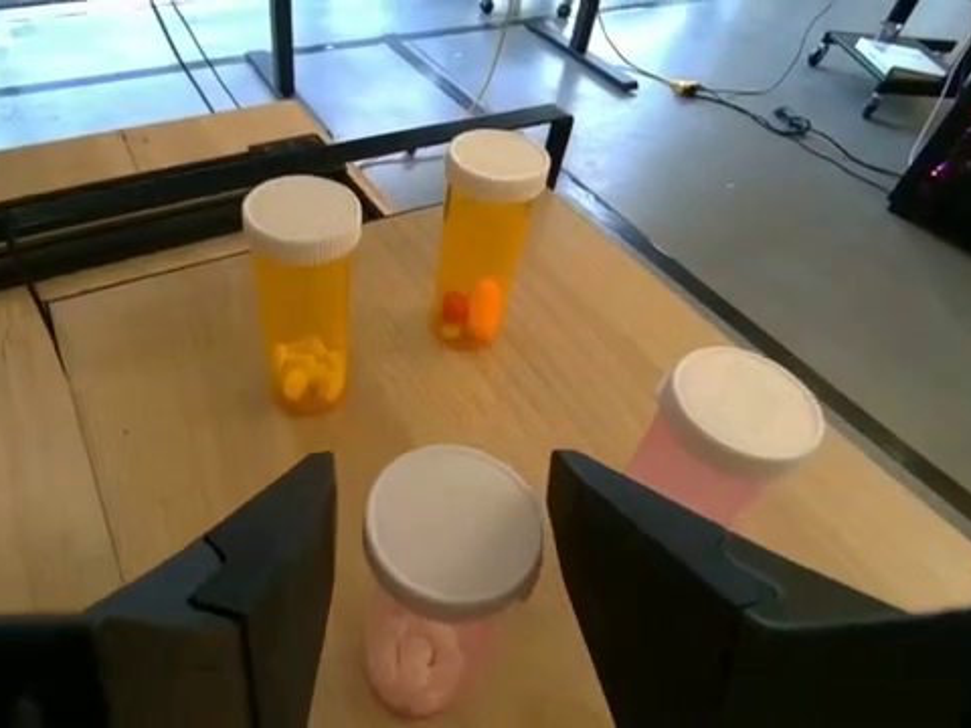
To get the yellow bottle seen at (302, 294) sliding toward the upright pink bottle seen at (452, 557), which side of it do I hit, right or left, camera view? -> Left.
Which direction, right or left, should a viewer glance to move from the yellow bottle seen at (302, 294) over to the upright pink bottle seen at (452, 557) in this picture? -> Right.
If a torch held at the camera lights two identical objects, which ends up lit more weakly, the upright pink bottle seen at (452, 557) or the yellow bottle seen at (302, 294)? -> The yellow bottle.
